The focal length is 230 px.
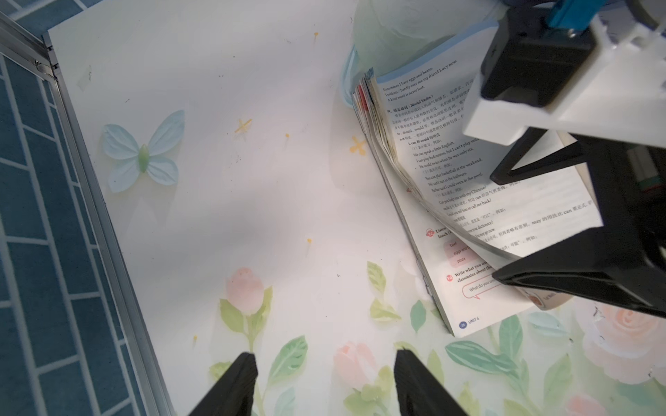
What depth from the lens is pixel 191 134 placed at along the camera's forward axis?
0.912 ft

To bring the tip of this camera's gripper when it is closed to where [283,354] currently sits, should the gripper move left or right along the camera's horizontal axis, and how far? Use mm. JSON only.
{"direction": "left", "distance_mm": 45}

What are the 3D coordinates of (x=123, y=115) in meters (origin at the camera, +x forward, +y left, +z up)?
(0.291, 0.254, 0.119)

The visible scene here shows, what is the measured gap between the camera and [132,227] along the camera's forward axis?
0.271 m

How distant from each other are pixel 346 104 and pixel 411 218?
139mm

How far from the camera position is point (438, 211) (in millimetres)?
232

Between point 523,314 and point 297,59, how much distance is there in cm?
34.9

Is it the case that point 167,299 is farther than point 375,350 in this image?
Yes

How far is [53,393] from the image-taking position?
0.220 meters

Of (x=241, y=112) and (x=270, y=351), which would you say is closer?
(x=270, y=351)

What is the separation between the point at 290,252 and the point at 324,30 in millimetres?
248

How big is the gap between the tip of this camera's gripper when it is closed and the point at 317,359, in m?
0.163

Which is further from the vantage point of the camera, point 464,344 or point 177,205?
point 177,205

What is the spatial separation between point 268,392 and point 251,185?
20.2 cm

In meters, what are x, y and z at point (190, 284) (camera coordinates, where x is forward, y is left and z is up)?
(0.256, 0.150, -0.069)

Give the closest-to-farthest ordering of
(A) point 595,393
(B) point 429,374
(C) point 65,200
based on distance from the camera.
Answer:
(B) point 429,374
(A) point 595,393
(C) point 65,200

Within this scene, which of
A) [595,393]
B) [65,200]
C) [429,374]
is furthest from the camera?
[65,200]

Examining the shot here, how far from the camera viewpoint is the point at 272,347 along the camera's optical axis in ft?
0.788

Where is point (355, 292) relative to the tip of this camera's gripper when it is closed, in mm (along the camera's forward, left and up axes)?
(144, -29, -21)

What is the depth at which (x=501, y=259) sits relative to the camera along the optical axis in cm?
21.2

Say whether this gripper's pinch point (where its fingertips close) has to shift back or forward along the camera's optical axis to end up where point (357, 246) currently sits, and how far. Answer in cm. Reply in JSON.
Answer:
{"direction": "forward", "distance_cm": 14.8}

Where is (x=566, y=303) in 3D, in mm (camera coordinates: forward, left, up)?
(220, -227, -75)

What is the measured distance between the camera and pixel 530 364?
0.218 m

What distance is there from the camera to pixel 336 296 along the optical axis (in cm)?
24.0

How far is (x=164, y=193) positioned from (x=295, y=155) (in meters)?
0.159

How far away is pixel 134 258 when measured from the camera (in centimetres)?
26.6

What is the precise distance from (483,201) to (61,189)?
486 millimetres
